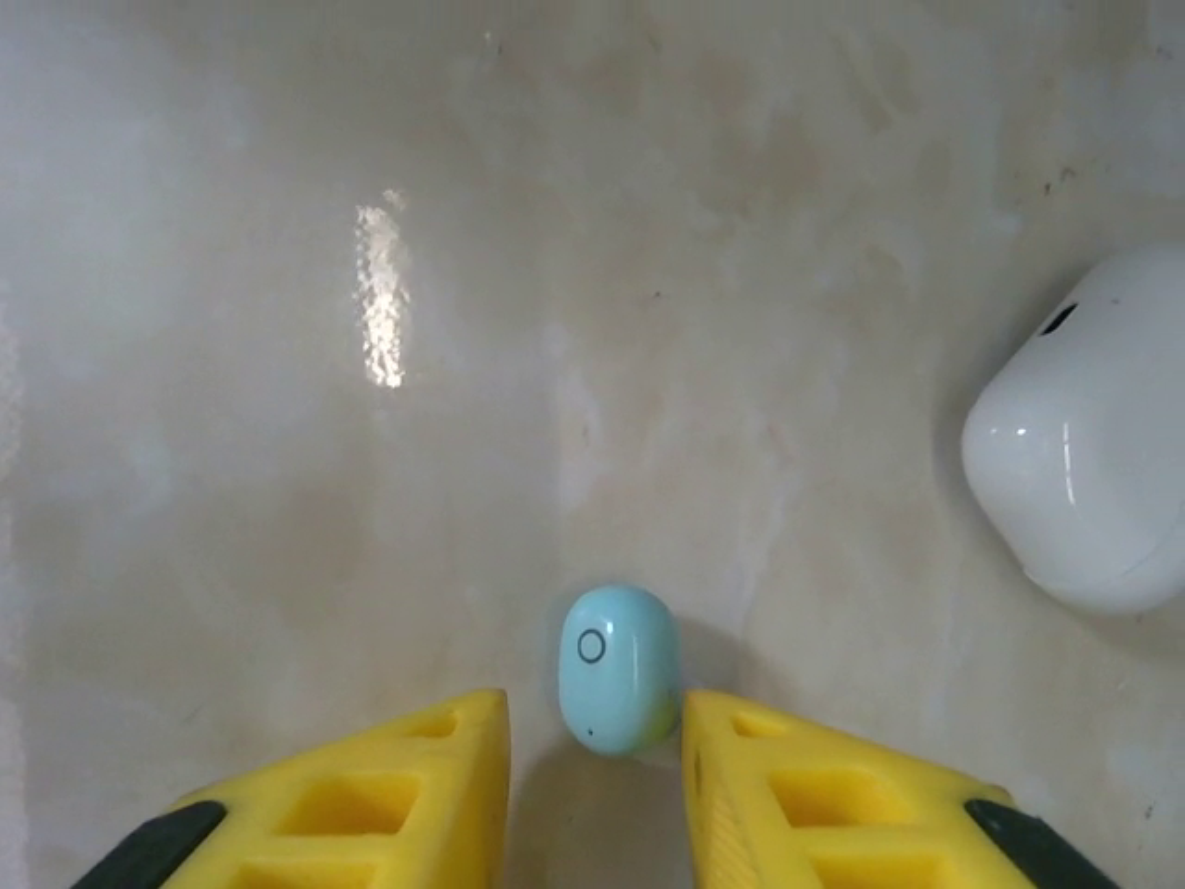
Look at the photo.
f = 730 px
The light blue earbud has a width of 16 millimeters.
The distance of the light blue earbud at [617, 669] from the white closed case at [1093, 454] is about 77 millimeters.
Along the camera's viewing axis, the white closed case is 107 millimeters out.
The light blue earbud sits 91 millimeters from the camera.
